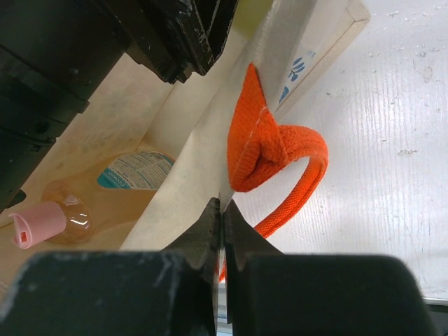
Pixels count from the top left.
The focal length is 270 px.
Q1. Which direction, left or right, aligns the end effector with the orange handle @ 281,154?
A1. Right

Q2. How far must I translate sideways so my jaws align with the pink-orange bottle @ 63,217?
A2. Left by 14 centimeters

Q3. Determine the axial distance between the fingertips and the pink-orange bottle @ 63,217.
A3. 3 centimeters

Q4. For this image, determine the depth of the orange handle @ 281,154.
A4. 12 centimeters

